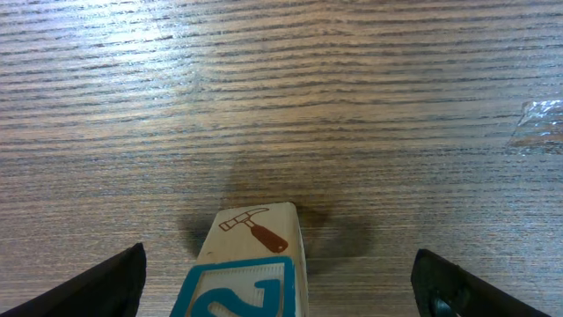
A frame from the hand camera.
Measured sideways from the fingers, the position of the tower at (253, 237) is 0.8 centimetres to the left.
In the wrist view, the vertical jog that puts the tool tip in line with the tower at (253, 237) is 1.0 centimetres up.
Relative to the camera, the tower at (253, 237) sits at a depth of 9.1 centimetres.
